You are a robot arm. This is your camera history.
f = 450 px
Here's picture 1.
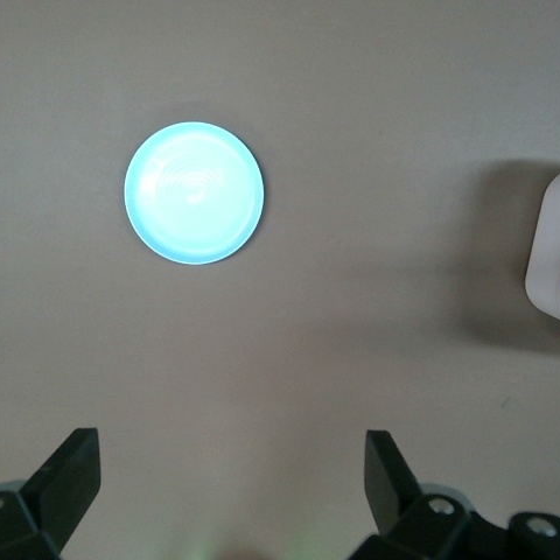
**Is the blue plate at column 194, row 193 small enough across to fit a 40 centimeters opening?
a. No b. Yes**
b

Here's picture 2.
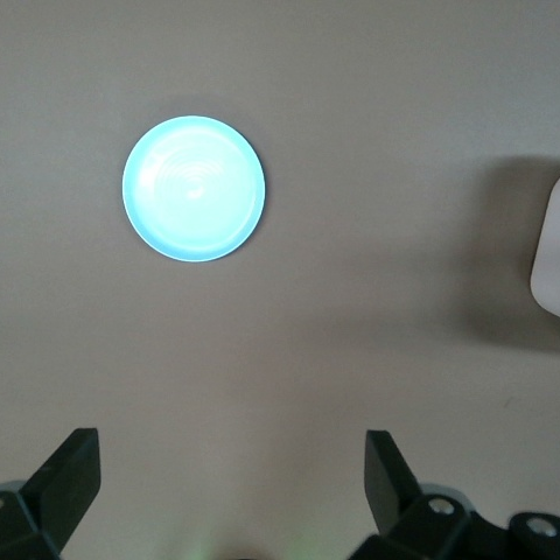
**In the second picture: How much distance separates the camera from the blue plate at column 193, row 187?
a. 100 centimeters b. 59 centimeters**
b

